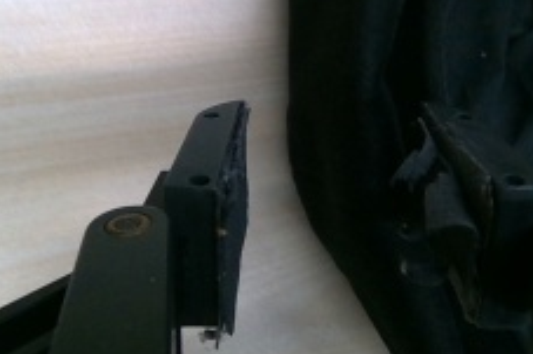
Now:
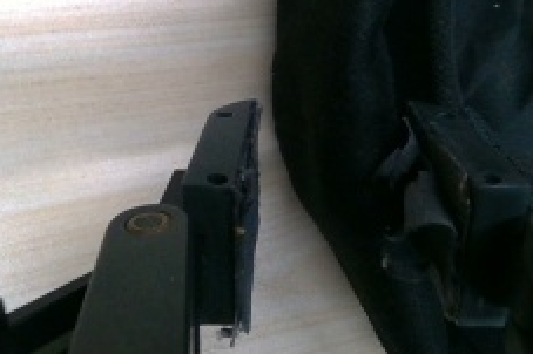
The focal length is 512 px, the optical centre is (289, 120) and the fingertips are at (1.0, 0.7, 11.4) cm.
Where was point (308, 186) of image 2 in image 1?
[327, 221]
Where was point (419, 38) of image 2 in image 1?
[413, 86]
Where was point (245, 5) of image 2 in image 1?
[259, 66]
